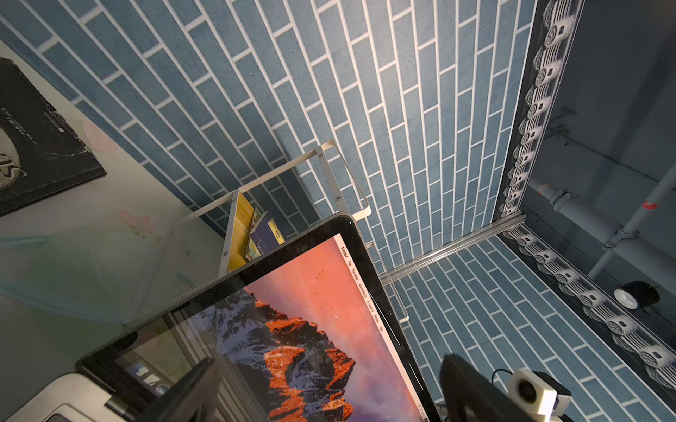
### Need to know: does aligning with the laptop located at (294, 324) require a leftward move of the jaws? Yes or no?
Yes

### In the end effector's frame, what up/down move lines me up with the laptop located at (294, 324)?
Down by 69mm

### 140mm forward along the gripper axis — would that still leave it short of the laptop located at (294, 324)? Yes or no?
No

